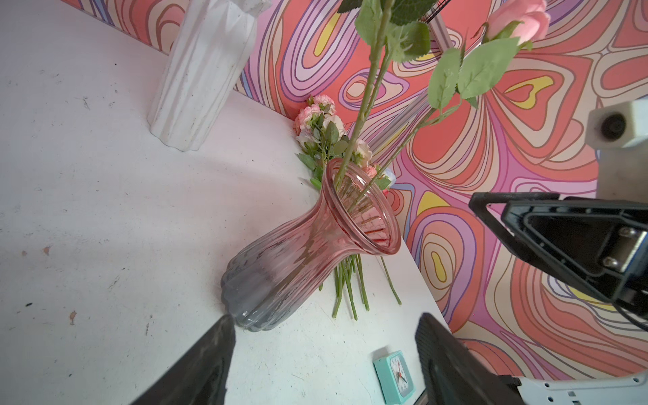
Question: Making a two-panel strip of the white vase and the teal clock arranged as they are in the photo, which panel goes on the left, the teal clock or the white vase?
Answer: the white vase

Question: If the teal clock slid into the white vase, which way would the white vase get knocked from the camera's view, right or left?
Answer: left

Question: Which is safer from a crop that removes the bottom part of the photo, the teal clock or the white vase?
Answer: the white vase

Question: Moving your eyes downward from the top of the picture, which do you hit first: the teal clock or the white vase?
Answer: the white vase

